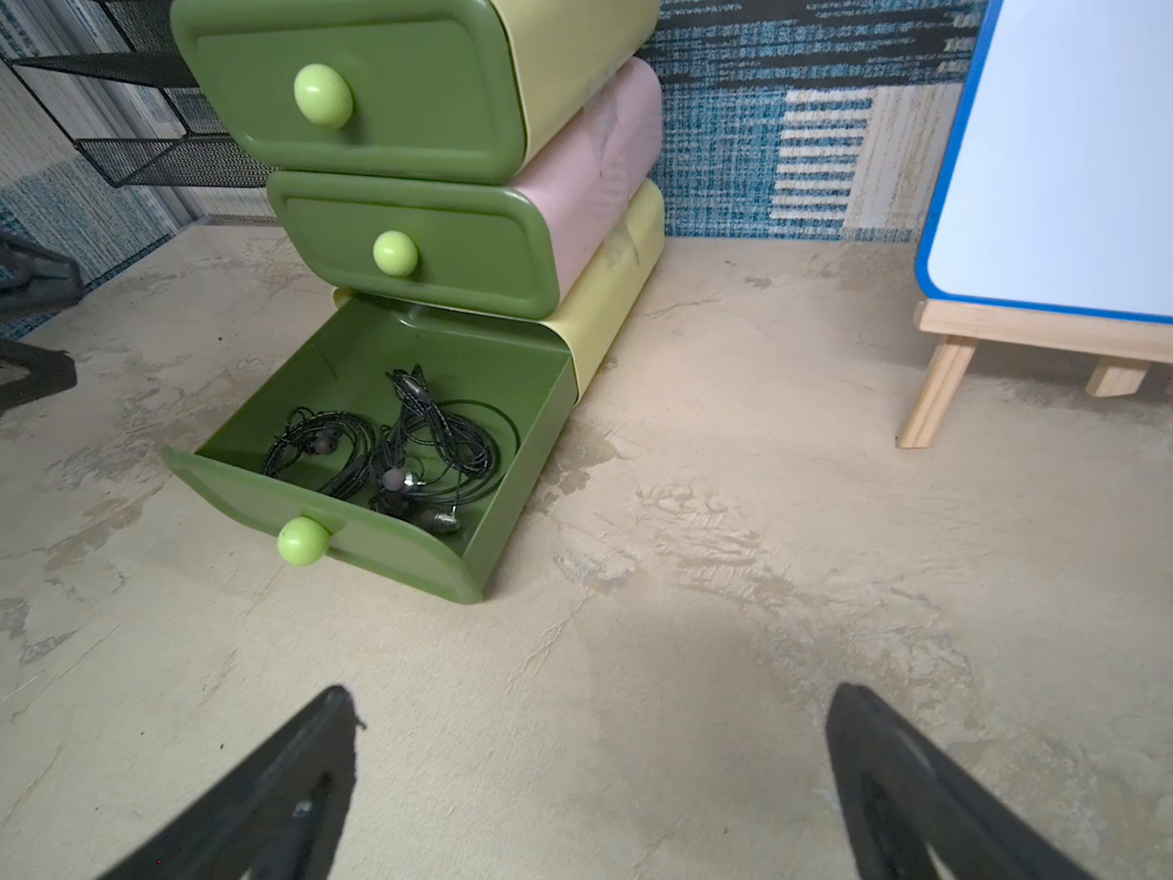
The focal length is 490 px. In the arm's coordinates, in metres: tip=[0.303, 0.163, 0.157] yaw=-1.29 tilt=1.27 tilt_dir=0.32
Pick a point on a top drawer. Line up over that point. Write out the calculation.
Top drawer: at (434, 89)
Going straight down, the gripper lands at: (636, 854)
Error right in the image ≈ -0.068 m
Error up in the image ≈ 0.225 m
Image right, in the arm's axes = (cos(yaw), sin(yaw)) = (cos(-1.29), sin(-1.29)) = (0.277, -0.961)
Image up, in the arm's axes = (-sin(yaw), cos(yaw)) = (0.961, 0.277)
Move = error right × image right + error up × image up = -0.068 × (0.277, -0.961) + 0.225 × (0.961, 0.277) = (0.197, 0.128) m
New position = tip + move = (0.303, 0.163) + (0.197, 0.128) = (0.500, 0.291) m
Length of the move = √(0.197² + 0.128²) = 0.235 m
Lined up to begin with (within 0.02 m)? 0.235 ≥ 0.02, so no
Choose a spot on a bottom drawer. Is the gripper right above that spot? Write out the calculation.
Bottom drawer: at (502, 361)
Going straight down, the gripper lands at: (636, 854)
Error right in the image ≈ -0.090 m
Error up in the image ≈ 0.283 m
Image right, in the arm's axes = (cos(yaw), sin(yaw)) = (cos(-1.29), sin(-1.29)) = (0.277, -0.961)
Image up, in the arm's axes = (-sin(yaw), cos(yaw)) = (0.961, 0.277)
Move = error right × image right + error up × image up = -0.090 × (0.277, -0.961) + 0.283 × (0.961, 0.277) = (0.247, 0.165) m
New position = tip + move = (0.303, 0.163) + (0.247, 0.165) = (0.550, 0.328) m
Length of the move = √(0.247² + 0.165²) = 0.297 m
Lined up (within 0.02 m)? 0.297 ≥ 0.02, so no
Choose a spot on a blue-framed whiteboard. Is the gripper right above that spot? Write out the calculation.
Blue-framed whiteboard: at (1123, 181)
Going straight down, the gripper lands at: (636, 854)
Error right in the image ≈ 0.229 m
Error up in the image ≈ 0.195 m
Image right, in the arm's axes = (cos(yaw), sin(yaw)) = (cos(-1.29), sin(-1.29)) = (0.277, -0.961)
Image up, in the arm's axes = (-sin(yaw), cos(yaw)) = (0.961, 0.277)
Move = error right × image right + error up × image up = 0.229 × (0.277, -0.961) + 0.195 × (0.961, 0.277) = (0.251, -0.166) m
New position = tip + move = (0.303, 0.163) + (0.251, -0.166) = (0.554, -0.003) m
Length of the move = √(0.251² + (-0.166)²) = 0.301 m
Lined up (within 0.02 m)? 0.301 ≥ 0.02, so no
